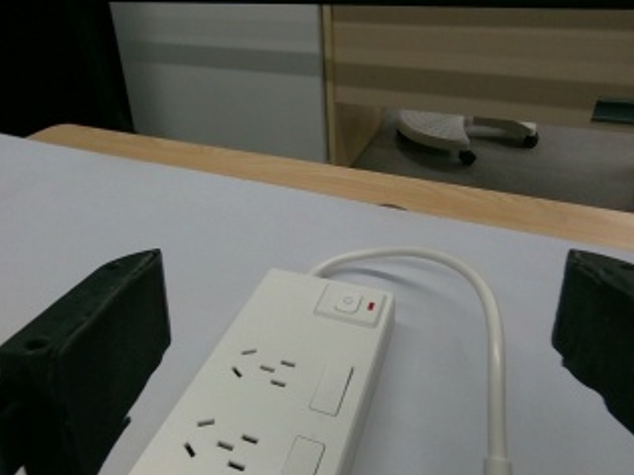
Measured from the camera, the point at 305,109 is one hundred fifty centimetres away.
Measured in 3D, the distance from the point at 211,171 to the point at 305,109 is one hundred seven centimetres.
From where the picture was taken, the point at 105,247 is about thirty-six centimetres away.
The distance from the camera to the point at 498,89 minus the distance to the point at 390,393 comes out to one hundred two centimetres.
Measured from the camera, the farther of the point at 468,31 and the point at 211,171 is the point at 468,31.
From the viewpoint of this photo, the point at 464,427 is twenty-two centimetres away.
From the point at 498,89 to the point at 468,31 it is nineteen centimetres.
